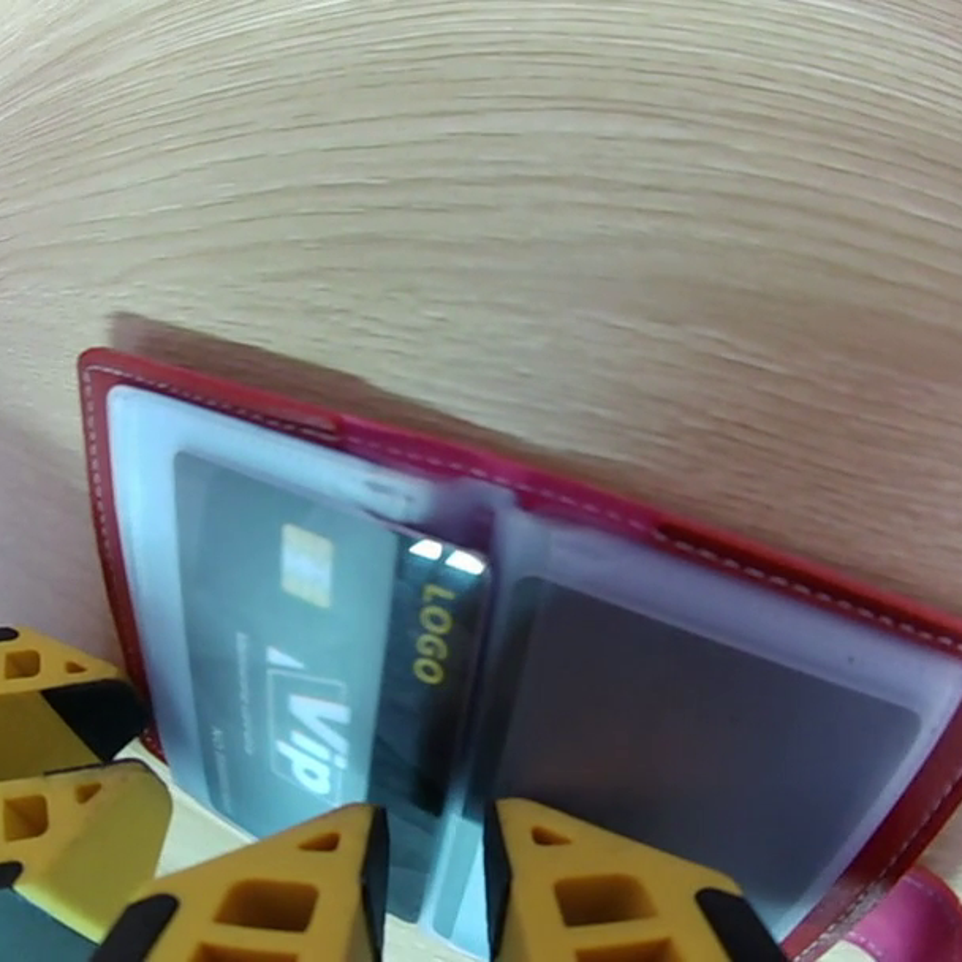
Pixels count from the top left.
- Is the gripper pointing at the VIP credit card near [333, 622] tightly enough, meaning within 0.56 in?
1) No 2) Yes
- 1) No
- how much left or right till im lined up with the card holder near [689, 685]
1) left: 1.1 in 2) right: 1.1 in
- 2) right: 1.1 in
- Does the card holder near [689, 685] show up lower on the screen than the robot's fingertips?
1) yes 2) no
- 2) no
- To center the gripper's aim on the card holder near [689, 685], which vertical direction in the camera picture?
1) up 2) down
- 1) up
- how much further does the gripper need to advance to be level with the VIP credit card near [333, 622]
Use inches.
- 0.7 in
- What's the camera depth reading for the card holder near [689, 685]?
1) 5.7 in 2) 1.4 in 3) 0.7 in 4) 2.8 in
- 4) 2.8 in
